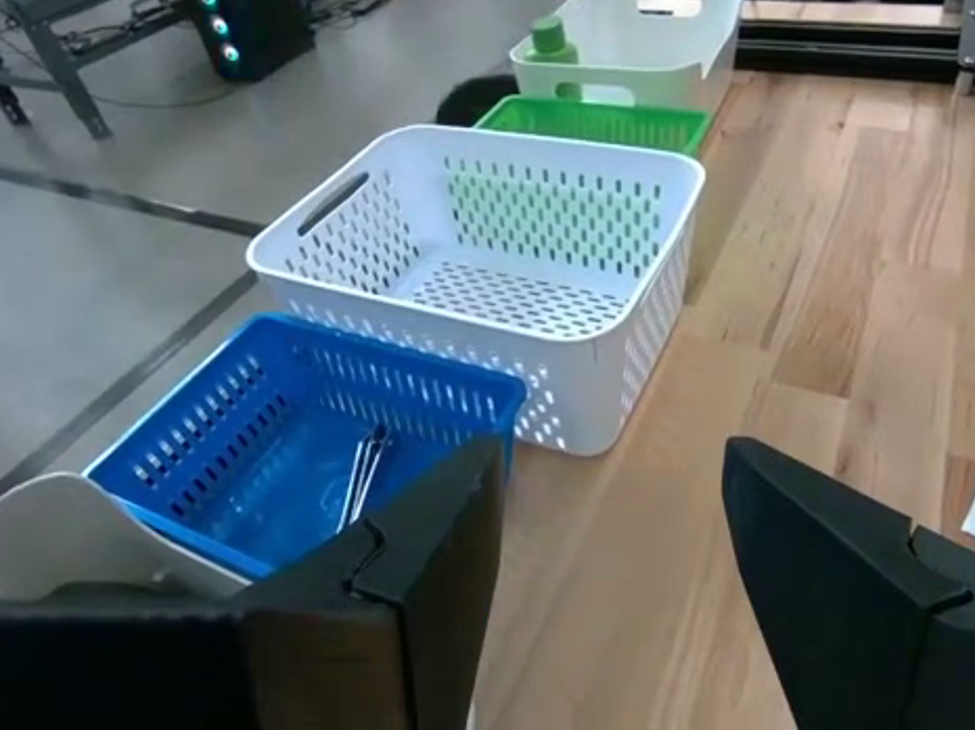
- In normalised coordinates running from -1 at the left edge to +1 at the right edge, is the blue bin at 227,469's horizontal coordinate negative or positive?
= negative
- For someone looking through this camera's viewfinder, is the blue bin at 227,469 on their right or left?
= left
